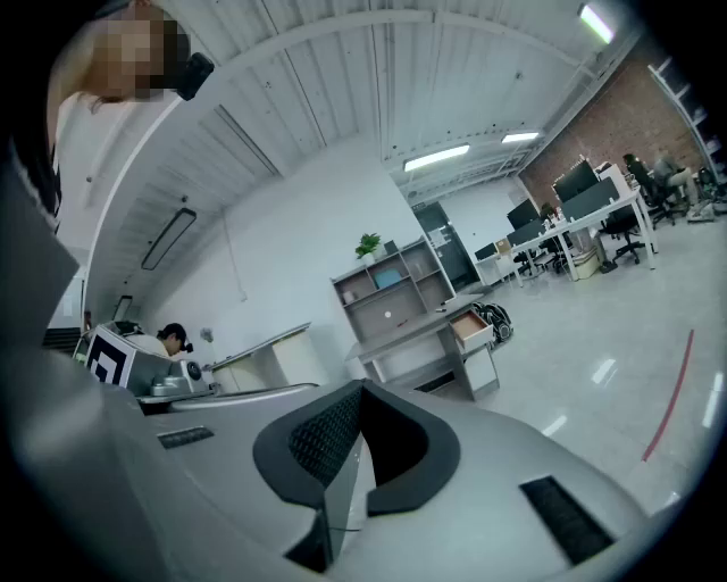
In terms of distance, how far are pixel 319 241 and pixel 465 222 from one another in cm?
389.7

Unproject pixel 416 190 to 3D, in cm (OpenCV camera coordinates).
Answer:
(105.5, -199.4, 307.0)

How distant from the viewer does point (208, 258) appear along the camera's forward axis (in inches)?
68.51

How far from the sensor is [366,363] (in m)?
1.151

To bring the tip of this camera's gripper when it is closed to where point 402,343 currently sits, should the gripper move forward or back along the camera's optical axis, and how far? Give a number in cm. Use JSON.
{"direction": "forward", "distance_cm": 93.1}

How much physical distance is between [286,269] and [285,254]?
0.541 ft

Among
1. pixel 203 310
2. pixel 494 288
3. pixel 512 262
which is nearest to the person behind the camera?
pixel 203 310

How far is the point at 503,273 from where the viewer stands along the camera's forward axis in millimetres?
3458

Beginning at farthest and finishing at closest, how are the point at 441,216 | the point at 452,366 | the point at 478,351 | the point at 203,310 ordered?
the point at 441,216 → the point at 203,310 → the point at 452,366 → the point at 478,351

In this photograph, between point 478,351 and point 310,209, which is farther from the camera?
point 310,209

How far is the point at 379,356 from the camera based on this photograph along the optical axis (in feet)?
3.452

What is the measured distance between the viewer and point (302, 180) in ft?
5.405

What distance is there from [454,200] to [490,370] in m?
4.317

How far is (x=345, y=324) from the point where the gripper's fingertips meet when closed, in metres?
1.429

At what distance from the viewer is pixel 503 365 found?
44.98 inches

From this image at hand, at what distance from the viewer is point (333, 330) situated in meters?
1.515

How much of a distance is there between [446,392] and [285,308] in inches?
65.15

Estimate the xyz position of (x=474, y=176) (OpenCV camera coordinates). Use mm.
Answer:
(2847, -2916, 3485)

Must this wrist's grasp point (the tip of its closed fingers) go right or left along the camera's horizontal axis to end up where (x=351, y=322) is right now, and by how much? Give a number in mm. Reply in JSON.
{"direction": "left", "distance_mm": 93}

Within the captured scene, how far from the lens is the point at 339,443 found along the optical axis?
0.254ft

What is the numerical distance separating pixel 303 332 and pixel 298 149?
195.6 centimetres

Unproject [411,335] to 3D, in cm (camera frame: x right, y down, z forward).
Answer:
(30.3, 28.9, 103.7)

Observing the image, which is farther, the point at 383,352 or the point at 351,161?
the point at 351,161

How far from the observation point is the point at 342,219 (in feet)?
5.137

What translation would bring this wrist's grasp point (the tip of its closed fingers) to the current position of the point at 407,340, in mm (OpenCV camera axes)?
(281, 264, 929)

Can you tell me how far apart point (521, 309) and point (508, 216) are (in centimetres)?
164.7
